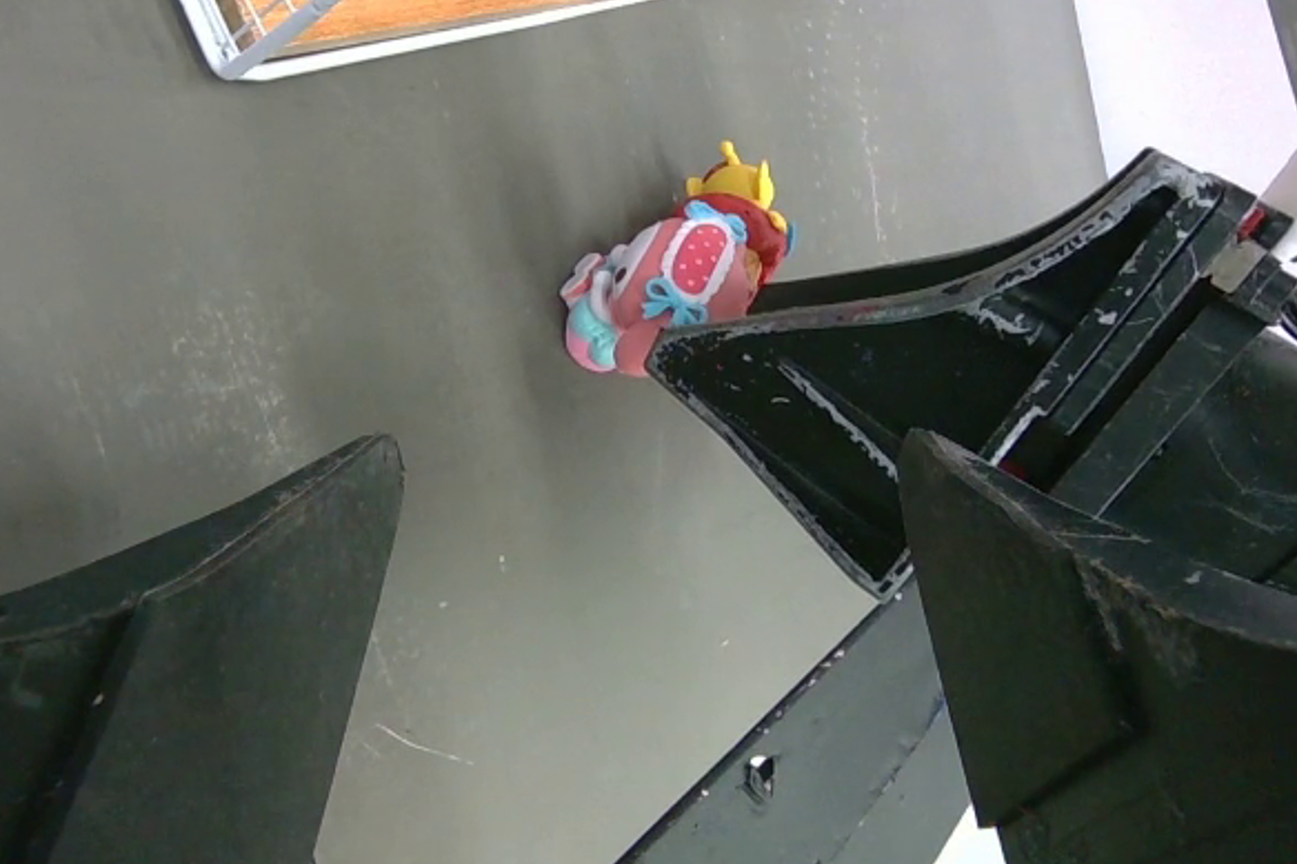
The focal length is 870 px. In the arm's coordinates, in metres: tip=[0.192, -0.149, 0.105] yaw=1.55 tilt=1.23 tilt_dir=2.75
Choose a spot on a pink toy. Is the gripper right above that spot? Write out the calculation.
Pink toy: at (680, 274)
Spot straight below the gripper: (371, 475)
Offset right in the picture ~ 0.059 m
Offset up in the picture ~ 0.053 m
Picture right, in the arm's axes = (cos(yaw), sin(yaw)) = (cos(1.55), sin(1.55)) = (0.021, 1.000)
Picture up, in the arm's axes = (-sin(yaw), cos(yaw)) = (-1.000, 0.021)
Move = offset right * picture right + offset up * picture up = 0.059 * (0.021, 1.000) + 0.053 * (-1.000, 0.021) = (-0.052, 0.060) m
New position = tip + move = (0.192, -0.149) + (-0.052, 0.060) = (0.140, -0.089) m
Length of the move = sqrt((-0.052)**2 + 0.060**2) = 0.079 m
Lined up (within 0.02 m)? 0.079 >= 0.02, so no
